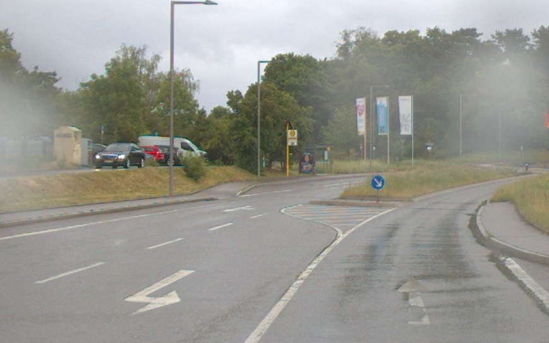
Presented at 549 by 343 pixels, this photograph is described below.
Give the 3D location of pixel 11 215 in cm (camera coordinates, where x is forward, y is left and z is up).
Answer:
(2864, 701, -113)

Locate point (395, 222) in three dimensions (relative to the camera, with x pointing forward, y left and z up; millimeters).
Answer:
(42757, -5080, -2068)

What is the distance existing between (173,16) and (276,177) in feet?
111

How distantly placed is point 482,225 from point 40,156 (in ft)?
114

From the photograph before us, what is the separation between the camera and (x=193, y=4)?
149ft

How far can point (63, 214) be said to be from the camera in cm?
2940

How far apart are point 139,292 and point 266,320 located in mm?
2853

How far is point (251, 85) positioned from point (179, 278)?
209 ft

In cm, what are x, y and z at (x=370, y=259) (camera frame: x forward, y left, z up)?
(4288, -404, -357)

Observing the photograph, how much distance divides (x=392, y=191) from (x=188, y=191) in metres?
10.0

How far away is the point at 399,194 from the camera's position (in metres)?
50.1

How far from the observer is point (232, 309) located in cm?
1174

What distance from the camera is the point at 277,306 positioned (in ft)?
39.8

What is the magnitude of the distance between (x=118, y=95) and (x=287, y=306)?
62953mm

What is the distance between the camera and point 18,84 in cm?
5706

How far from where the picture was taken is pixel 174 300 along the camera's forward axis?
12.4 m

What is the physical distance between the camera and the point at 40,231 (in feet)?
78.1

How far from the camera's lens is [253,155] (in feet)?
250
